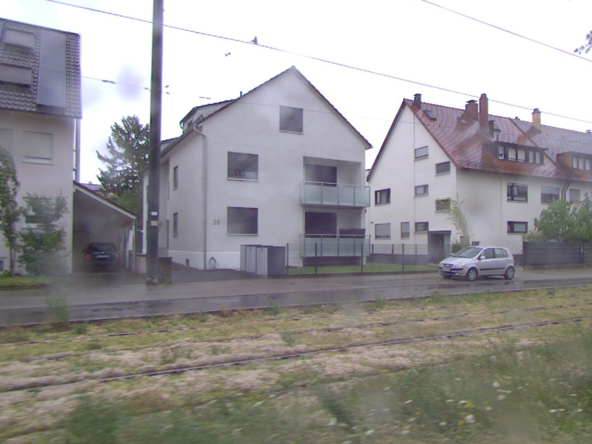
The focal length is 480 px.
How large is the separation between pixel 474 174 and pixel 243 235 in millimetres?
17290

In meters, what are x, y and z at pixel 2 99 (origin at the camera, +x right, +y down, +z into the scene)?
(-11.83, -4.75, 20.53)

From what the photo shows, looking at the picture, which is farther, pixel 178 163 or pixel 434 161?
pixel 434 161

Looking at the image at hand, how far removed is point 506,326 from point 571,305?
162 inches

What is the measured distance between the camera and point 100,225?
91.4ft

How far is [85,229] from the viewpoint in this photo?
90.9 ft

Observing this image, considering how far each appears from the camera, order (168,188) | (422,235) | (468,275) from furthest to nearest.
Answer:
(422,235) → (168,188) → (468,275)

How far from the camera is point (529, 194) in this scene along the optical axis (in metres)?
35.0

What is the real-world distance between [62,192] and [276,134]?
1087cm

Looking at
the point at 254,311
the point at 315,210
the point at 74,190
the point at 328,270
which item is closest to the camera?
the point at 254,311

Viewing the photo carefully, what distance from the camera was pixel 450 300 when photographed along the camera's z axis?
490 inches

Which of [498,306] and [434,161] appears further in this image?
[434,161]

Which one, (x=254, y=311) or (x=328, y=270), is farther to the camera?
(x=328, y=270)

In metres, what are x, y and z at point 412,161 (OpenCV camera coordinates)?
(8.95, -4.41, 35.91)

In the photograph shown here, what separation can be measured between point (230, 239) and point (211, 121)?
5898 mm

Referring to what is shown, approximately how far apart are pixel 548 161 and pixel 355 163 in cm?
1836

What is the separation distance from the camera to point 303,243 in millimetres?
26599

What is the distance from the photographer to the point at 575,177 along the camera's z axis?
3671 cm

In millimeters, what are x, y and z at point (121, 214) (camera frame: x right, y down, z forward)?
(-8650, -322, 24770)

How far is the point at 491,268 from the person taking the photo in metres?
20.8

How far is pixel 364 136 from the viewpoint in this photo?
2900 cm

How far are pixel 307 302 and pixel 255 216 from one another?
1534cm

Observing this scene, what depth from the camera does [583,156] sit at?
39.3 meters
